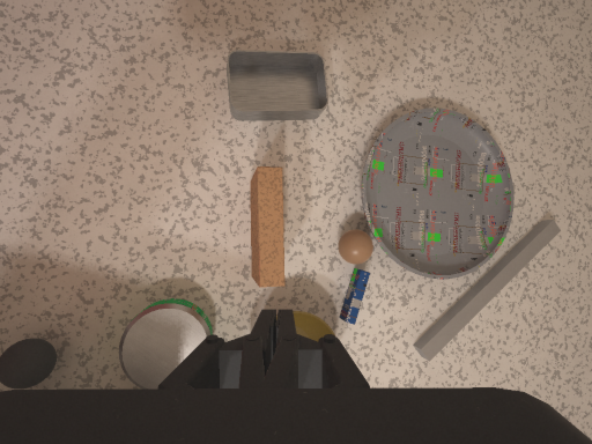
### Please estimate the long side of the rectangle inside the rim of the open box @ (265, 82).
10.5 cm.

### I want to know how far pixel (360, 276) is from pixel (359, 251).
3.5 cm.

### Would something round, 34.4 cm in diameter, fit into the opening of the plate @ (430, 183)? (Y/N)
N.

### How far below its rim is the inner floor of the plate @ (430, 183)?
2.0 cm.

